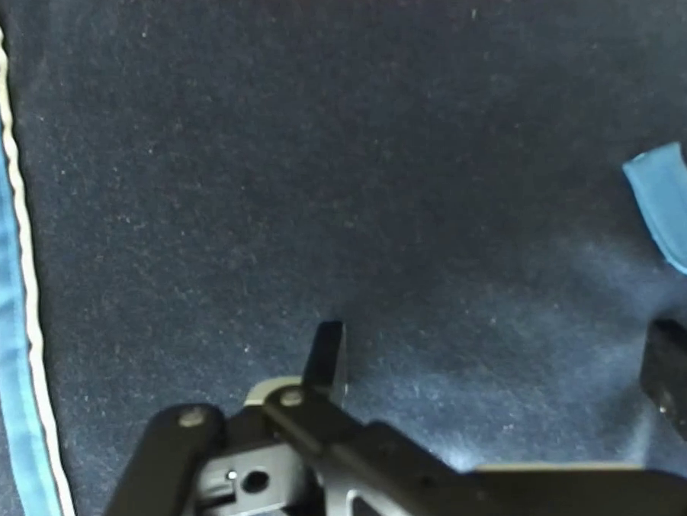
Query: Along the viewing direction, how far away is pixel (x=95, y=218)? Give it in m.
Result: approximately 0.188 m
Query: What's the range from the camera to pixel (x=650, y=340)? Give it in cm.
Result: approximately 14.9 cm
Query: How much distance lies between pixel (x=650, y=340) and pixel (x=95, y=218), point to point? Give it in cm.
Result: approximately 17.2 cm
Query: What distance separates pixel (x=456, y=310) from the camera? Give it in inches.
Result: approximately 6.2 in
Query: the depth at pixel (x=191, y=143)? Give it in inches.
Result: approximately 7.1 in
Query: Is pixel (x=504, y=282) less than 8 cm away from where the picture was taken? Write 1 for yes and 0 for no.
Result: 0
